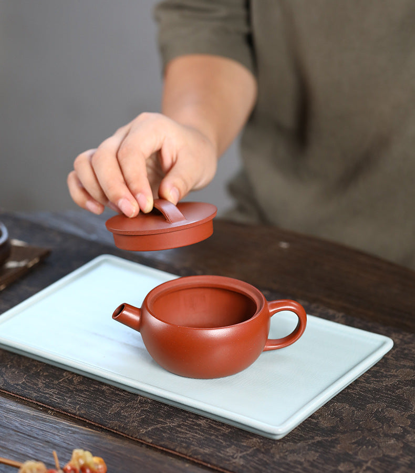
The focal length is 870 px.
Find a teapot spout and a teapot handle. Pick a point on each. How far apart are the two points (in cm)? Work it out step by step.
Teapot spout: pixel (128, 316), depth ≈ 60.4 cm
Teapot handle: pixel (296, 330), depth ≈ 61.6 cm
Gap across the image ≈ 11.9 cm
Depth gap = 61.6 − 60.4 = 1.2 cm
Total distance = √(gap across the image² + depth gap²) = √(11.9² + 1.2²) = 12.0 cm
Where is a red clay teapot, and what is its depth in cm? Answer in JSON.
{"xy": [207, 324], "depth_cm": 64.5}
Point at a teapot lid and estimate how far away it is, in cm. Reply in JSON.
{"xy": [164, 226], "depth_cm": 60.2}
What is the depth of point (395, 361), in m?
0.632
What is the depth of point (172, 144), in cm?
73.7
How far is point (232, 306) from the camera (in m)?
0.637
